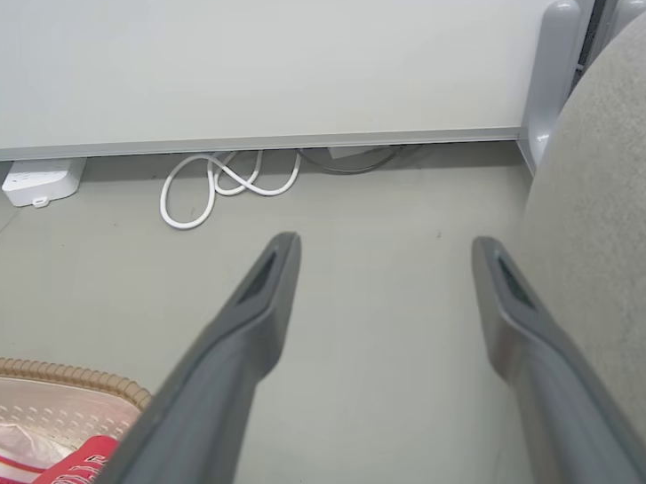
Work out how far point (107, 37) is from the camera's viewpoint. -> 51.8cm
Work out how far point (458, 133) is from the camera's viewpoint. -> 56.0cm
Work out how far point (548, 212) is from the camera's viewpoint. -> 27.2cm
